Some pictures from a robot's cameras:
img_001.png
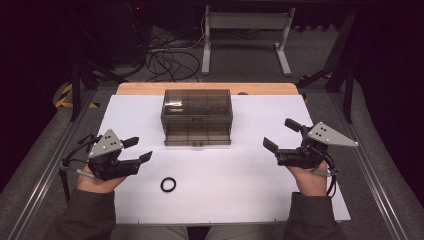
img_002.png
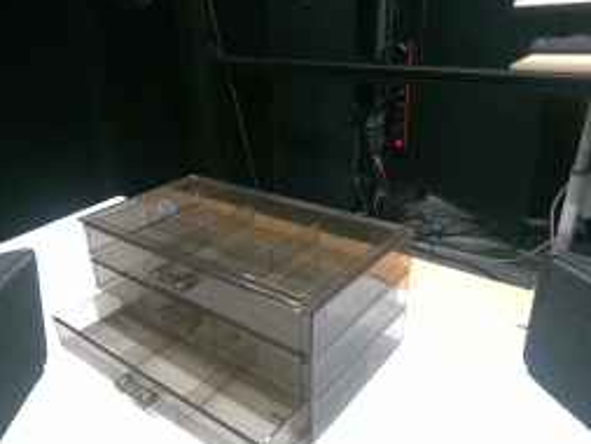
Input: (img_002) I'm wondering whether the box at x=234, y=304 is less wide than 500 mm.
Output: Yes.
